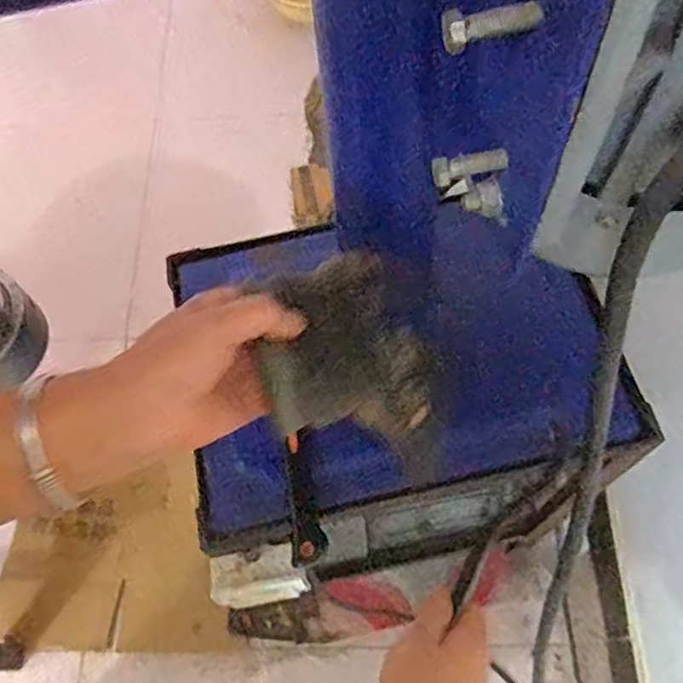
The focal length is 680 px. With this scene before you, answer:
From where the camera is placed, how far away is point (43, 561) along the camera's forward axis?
1.207m

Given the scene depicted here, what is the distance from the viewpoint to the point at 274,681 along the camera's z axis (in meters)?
1.140

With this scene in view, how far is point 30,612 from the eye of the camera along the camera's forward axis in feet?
3.858

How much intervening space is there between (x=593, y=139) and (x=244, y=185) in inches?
61.63

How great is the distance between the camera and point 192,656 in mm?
1146

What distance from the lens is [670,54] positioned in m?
0.289

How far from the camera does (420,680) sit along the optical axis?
0.438 m

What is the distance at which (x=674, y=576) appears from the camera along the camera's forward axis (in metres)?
0.980

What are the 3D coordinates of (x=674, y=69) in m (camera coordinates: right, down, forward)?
(0.144, -0.118, 0.295)

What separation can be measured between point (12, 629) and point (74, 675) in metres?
0.136

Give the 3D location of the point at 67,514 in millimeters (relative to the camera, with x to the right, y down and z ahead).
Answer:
(-496, 314, 1237)

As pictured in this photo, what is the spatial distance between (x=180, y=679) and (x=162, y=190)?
111.5cm

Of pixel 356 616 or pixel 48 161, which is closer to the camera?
pixel 356 616

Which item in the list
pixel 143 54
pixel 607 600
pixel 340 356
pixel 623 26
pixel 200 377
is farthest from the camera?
pixel 143 54

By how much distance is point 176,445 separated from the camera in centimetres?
37.7

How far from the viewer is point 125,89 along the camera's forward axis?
1571 mm

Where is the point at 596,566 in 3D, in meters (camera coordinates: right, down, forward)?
(0.421, 0.372, 1.126)

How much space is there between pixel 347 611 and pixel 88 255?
1.100m

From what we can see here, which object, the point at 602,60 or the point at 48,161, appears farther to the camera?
the point at 48,161

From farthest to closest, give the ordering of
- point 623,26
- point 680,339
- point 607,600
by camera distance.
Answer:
point 607,600
point 680,339
point 623,26

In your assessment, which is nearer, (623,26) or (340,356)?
(623,26)

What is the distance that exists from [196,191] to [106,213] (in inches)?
8.93

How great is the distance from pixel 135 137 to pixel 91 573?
38.93 inches
